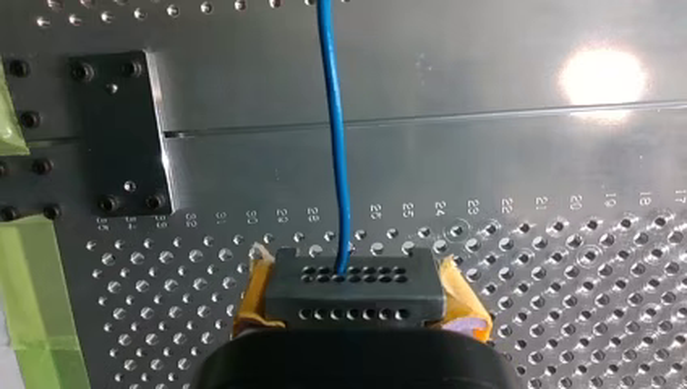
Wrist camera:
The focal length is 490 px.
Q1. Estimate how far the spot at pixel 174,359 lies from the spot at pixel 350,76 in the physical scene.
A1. About 228 mm.

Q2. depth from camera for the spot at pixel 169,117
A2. About 299 mm.

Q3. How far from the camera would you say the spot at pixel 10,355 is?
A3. About 355 mm.

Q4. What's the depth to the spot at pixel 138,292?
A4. About 333 mm.

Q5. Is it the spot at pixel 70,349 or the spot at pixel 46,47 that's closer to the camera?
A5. The spot at pixel 46,47.

